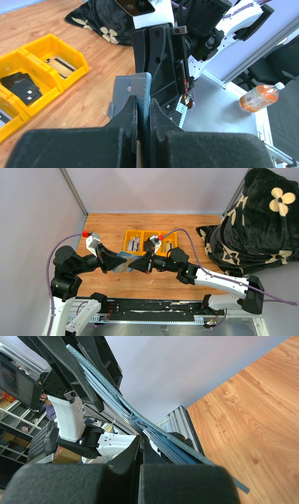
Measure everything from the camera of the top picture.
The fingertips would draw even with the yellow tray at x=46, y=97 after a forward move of 17.2 cm.
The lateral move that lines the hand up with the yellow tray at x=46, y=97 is 29.1 cm to the left.
